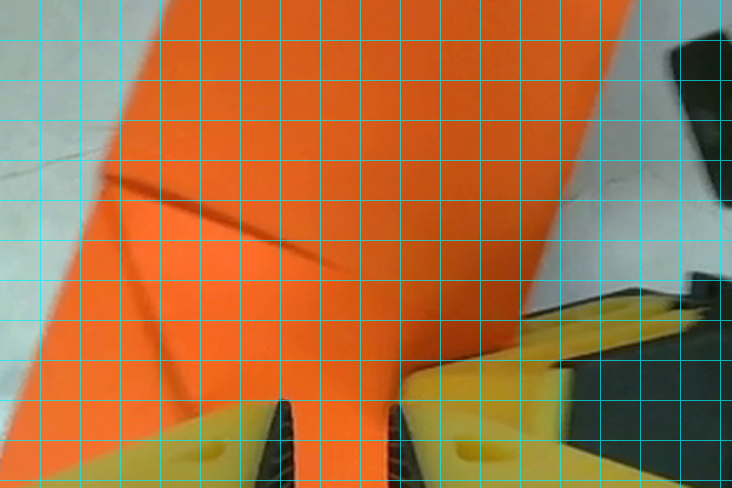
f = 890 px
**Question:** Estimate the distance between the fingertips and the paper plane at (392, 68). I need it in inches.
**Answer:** From the fingertips, the distance to the paper plane at (392, 68) comes to 4.6 in.

